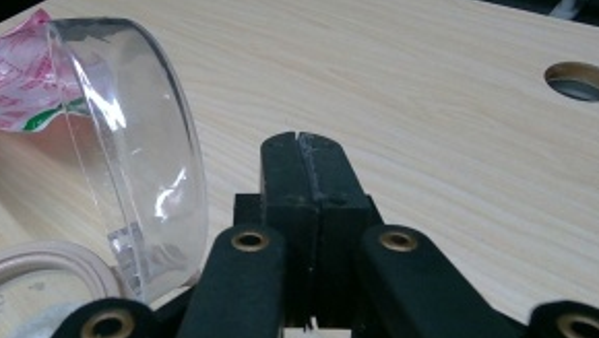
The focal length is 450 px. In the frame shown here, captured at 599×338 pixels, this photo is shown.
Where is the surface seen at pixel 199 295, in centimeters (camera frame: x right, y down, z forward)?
(-1.4, 1.7, 6.1)

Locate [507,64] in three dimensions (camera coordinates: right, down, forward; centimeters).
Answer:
(16.6, -8.4, 37.2)

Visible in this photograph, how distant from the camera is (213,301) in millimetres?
60

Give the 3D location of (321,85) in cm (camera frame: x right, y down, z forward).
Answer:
(1.7, -6.8, 36.5)

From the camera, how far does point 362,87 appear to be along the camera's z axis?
0.361 m

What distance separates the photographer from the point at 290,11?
0.450 m

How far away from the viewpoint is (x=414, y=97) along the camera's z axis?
350 millimetres

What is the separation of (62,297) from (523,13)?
17.14 inches

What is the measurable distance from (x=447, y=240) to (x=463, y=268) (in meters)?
0.019

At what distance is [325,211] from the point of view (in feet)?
0.265

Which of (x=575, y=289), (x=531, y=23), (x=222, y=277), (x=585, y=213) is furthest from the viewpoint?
(x=531, y=23)

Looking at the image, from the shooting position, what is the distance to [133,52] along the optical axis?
0.316 feet

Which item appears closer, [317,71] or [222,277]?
[222,277]

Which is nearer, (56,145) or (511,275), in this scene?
(511,275)

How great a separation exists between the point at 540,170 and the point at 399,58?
145mm

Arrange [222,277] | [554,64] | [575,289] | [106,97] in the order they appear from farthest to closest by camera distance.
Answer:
[554,64], [575,289], [106,97], [222,277]

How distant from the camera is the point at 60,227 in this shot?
28.2 centimetres

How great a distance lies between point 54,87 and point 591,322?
0.332 meters

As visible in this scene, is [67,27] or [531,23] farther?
[531,23]

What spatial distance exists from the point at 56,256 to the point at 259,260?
12.6 cm

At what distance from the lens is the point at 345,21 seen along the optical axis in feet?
1.409

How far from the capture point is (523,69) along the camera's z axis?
0.367 meters

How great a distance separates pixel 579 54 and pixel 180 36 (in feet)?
1.144
